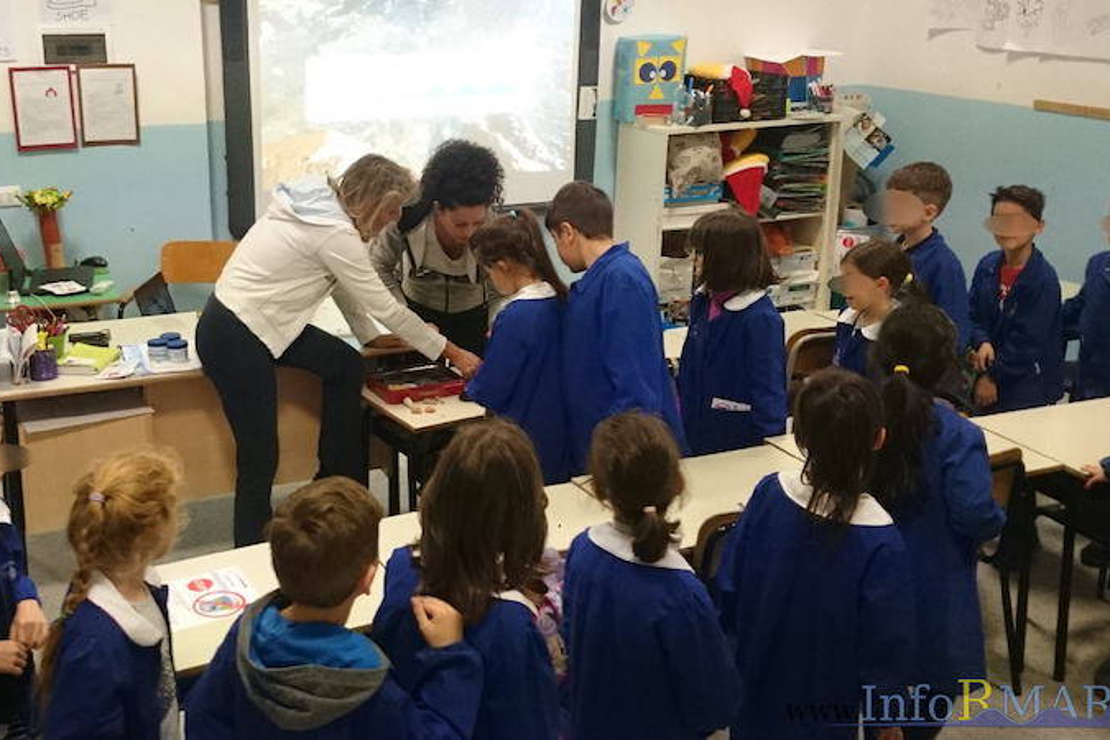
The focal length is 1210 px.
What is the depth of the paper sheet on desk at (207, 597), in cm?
250.8
